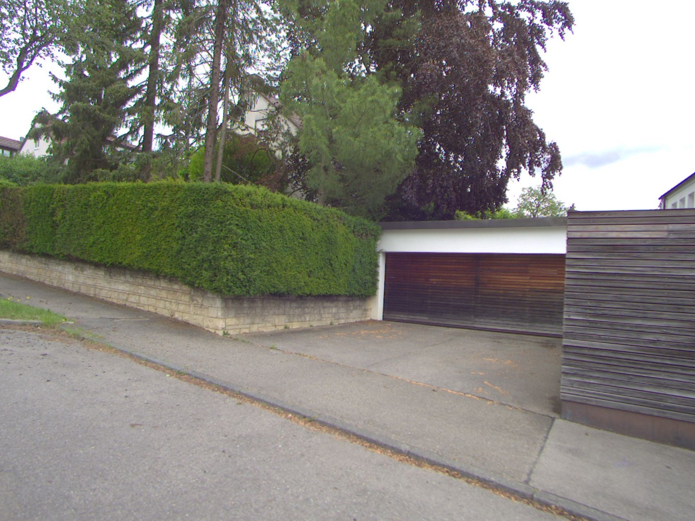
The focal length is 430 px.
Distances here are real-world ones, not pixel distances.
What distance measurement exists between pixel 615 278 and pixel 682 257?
0.63 m

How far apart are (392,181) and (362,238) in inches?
68.2

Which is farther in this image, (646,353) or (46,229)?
(46,229)

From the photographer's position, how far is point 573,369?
463 cm

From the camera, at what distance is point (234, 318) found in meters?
7.93

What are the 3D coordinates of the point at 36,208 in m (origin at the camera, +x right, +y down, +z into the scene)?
(-7.42, -1.19, 10.76)

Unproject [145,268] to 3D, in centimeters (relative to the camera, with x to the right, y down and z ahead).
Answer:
(-392, 15, 858)

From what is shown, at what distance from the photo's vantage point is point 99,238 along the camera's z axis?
30.3 ft

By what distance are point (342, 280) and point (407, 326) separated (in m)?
2.33

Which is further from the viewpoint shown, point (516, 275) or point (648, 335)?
point (516, 275)

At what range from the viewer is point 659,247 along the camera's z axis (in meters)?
4.26

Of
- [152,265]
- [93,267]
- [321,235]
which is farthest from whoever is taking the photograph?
[93,267]

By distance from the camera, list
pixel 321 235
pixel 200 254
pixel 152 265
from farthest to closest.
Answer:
pixel 321 235 → pixel 152 265 → pixel 200 254

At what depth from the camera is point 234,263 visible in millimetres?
7350

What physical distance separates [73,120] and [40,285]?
15.5 feet

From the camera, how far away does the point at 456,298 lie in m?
11.3

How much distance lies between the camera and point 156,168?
465 inches

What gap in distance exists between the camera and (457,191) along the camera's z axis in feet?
45.6

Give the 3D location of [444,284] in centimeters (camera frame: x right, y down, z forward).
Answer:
(266, 63, 1155)

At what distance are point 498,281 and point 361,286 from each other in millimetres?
3504

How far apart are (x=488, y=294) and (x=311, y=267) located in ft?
15.5

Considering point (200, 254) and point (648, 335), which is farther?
point (200, 254)

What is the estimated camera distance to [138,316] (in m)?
8.28
